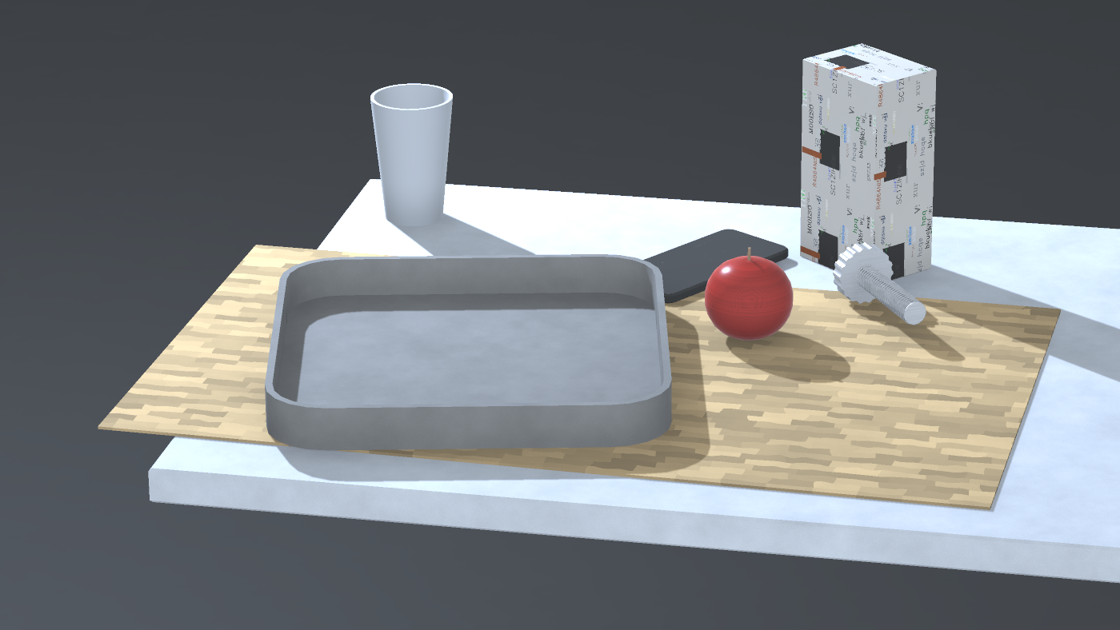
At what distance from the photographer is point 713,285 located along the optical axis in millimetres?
3333

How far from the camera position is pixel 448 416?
3146 mm

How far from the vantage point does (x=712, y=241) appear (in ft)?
11.61

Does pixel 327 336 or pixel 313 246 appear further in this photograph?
pixel 313 246

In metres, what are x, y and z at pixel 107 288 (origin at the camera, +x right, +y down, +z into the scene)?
(-0.581, -0.034, 5.406)

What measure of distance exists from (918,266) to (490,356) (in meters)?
0.40

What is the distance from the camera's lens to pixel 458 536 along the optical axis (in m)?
4.69

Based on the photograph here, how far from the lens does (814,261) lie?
3.52 meters

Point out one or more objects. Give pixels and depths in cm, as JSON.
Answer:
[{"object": "bolt", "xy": [874, 281], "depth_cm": 338.8}, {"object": "box", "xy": [867, 157], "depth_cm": 343.1}]

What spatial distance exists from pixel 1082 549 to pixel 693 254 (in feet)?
2.02

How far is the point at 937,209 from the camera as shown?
565.4cm

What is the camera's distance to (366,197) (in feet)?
12.05

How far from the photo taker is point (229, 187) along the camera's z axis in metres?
5.75

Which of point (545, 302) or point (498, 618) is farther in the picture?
point (498, 618)

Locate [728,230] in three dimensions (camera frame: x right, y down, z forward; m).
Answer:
(0.142, -0.071, 3.561)

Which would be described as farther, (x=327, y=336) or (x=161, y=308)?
(x=161, y=308)

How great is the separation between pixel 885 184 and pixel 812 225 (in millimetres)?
94

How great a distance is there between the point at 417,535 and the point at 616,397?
1.48 meters
